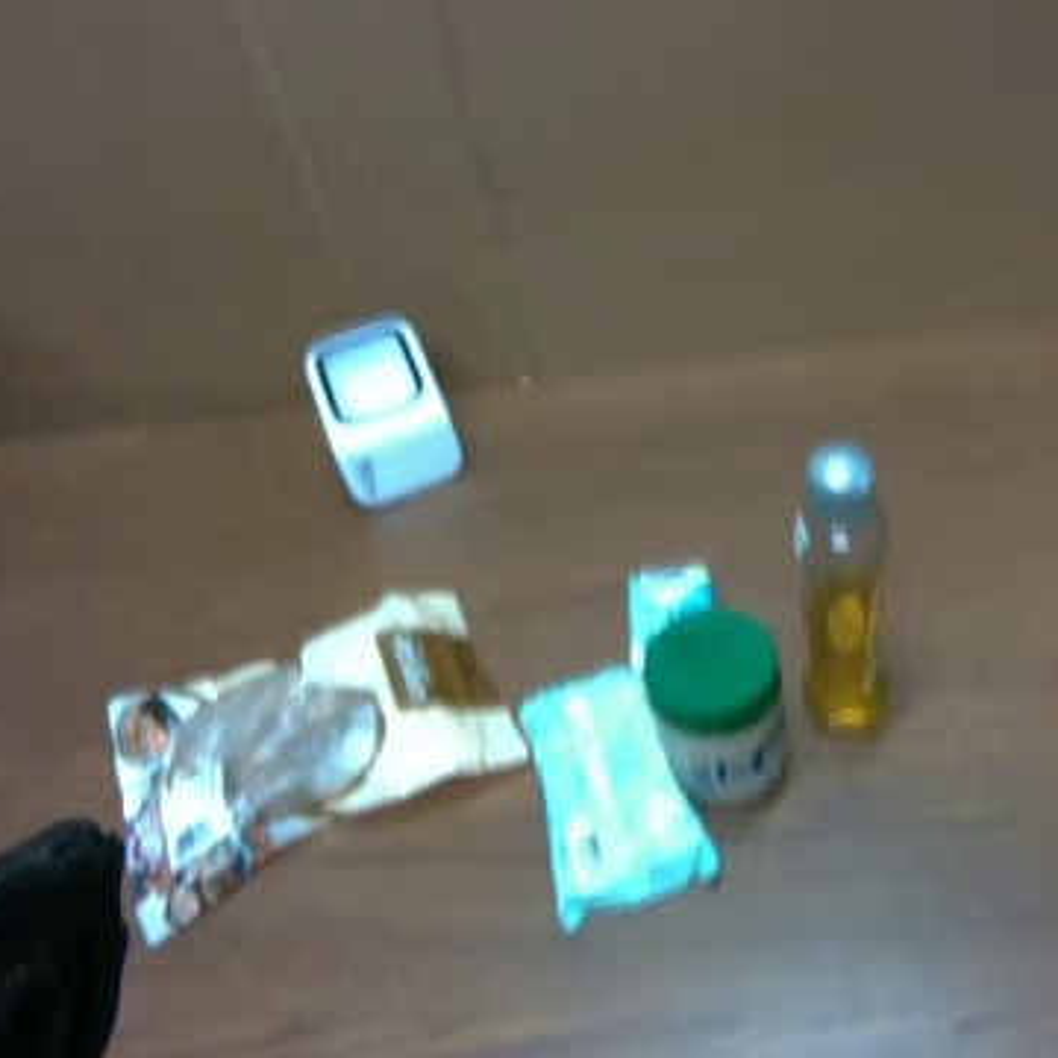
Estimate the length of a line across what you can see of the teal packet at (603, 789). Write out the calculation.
True span ~ 12.5 cm
Edges: (565, 682), (645, 906)
Span in the image = sqrt((645 - 565)**2 + (906 - 682)**2) = 238 px
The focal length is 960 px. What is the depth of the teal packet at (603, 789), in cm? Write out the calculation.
Distance = focal length * true span / span in the image = 960 * 12.5 / 238 = 50.4 cm
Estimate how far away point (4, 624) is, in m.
0.708
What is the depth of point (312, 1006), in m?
0.452
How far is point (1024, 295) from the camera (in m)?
0.750
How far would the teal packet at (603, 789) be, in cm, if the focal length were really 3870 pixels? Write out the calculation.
Distance = focal length * true span / span in the image = 3870 * 12.5 / 238 = 203.3 cm
